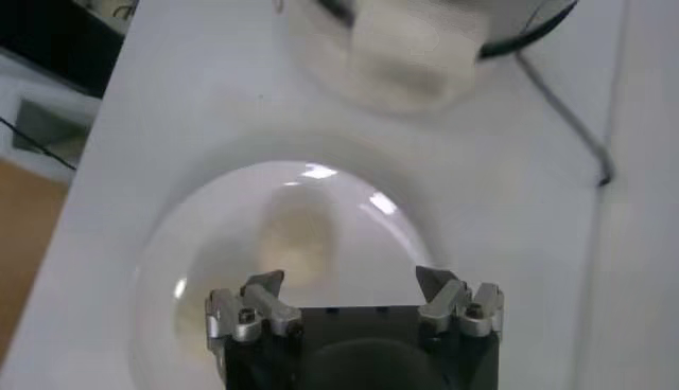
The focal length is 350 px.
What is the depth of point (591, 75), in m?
0.459
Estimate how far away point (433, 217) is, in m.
0.410
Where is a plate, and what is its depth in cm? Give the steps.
Position in the image: (291, 215)
Opposite edges: (133, 319), (398, 207)
Apparent span = √((398 - 133)² + (319 - 207)²) = 288 px
Actual span ≈ 28.9 cm
Depth = focal length · actual span / apparent span = 350 · 28.9 / 288 = 35.1 cm
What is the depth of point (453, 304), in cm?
16.2
